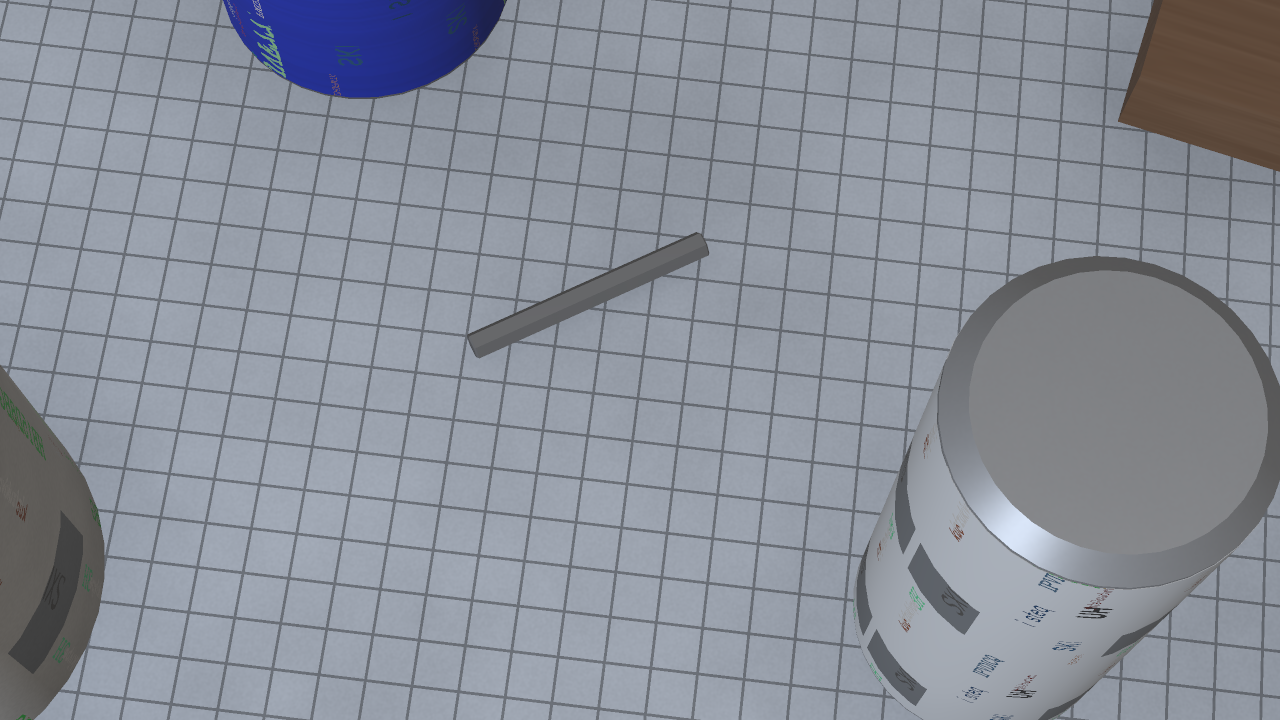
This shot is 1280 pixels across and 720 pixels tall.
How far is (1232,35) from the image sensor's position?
0.479 meters

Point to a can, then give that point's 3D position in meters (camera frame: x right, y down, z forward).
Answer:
[1065, 488], at (0.063, 0.019, 0.328)

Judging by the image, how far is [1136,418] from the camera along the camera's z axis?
33.1 cm

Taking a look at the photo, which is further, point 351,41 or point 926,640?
point 351,41

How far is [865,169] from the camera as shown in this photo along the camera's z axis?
1.613 feet

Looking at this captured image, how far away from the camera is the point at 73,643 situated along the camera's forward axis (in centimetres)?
43.9

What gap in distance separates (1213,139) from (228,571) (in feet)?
0.767

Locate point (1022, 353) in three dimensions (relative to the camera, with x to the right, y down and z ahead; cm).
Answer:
(5.8, -0.1, 33.5)

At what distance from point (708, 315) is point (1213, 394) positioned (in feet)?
0.538

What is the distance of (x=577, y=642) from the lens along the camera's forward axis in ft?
1.493

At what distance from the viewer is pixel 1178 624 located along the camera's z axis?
18.03 inches

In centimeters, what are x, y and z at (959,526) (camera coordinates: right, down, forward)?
(4.9, 2.6, 34.1)

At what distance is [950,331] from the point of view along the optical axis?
0.479 meters

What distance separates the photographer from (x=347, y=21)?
458mm

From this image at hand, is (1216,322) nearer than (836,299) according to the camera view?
Yes

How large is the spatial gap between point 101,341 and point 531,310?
0.093 metres

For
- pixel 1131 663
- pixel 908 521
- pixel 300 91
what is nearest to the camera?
pixel 908 521

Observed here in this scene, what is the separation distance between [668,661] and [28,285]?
0.161 meters
